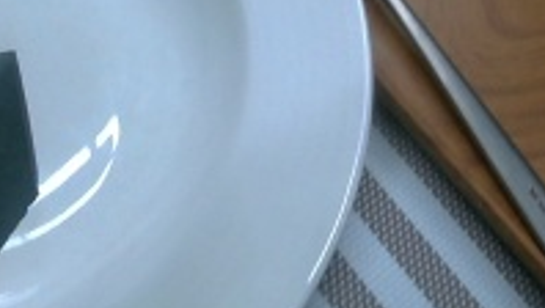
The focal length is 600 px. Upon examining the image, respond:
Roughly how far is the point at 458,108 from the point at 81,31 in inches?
4.45

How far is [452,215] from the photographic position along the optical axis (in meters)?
0.17

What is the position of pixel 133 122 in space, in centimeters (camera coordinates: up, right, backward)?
(0.9, -3.8, -16.4)

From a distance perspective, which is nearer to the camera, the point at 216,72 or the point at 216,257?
the point at 216,257

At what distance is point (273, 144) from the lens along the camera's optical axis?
0.472ft

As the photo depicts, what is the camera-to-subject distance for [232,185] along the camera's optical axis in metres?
0.14

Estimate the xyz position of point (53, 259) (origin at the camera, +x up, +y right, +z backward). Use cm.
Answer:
(-2.6, -5.3, -14.9)

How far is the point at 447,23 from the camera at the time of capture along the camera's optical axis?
194 mm

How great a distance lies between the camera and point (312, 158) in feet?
0.46

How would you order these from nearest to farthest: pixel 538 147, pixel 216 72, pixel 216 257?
pixel 216 257 → pixel 216 72 → pixel 538 147

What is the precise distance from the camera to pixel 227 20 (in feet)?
0.53

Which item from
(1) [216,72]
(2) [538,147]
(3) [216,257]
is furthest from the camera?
(2) [538,147]

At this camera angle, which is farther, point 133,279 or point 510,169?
point 510,169

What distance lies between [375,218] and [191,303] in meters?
0.07

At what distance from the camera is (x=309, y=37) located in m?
0.15

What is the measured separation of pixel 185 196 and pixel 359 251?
0.171 feet

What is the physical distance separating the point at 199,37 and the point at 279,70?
0.03m

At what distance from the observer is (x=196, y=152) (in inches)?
6.09

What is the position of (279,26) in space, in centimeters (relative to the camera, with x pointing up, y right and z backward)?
(3.4, 0.2, -15.6)

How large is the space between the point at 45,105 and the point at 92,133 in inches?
0.59

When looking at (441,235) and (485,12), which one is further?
(485,12)

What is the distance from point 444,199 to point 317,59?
60 millimetres

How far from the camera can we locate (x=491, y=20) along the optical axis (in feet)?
0.64
